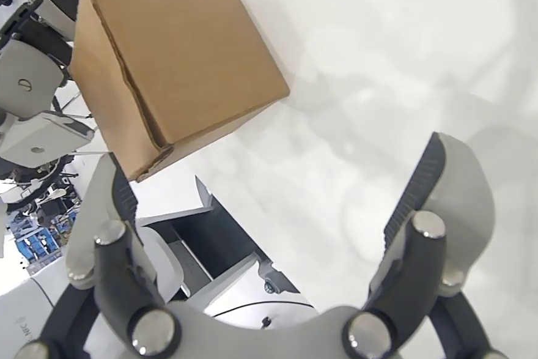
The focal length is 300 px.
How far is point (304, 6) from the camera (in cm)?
14.8
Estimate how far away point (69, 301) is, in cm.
7.4
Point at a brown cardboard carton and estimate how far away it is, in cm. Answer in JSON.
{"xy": [172, 65], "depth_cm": 13.2}
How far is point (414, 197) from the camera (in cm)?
8.5
